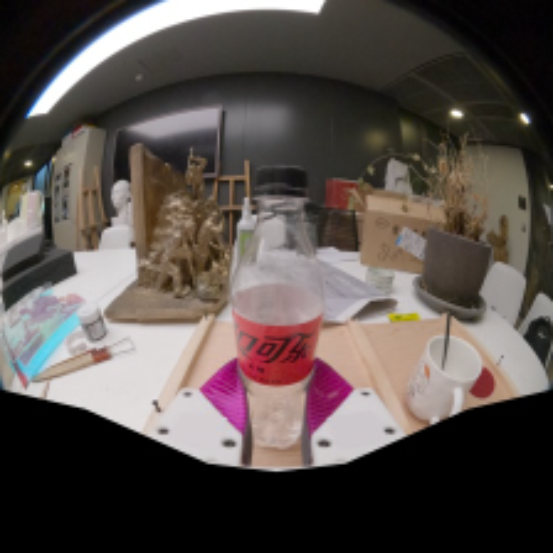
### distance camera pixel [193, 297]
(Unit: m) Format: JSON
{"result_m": 0.413}

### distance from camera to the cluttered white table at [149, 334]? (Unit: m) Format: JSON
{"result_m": 0.340}

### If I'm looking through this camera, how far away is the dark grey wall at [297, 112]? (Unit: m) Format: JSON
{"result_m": 1.953}

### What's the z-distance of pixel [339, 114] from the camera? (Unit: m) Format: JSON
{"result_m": 1.974}

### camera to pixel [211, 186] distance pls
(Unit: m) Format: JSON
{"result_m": 2.173}

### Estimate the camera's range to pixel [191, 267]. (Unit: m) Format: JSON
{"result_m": 0.423}

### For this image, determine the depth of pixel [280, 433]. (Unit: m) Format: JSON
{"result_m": 0.130}

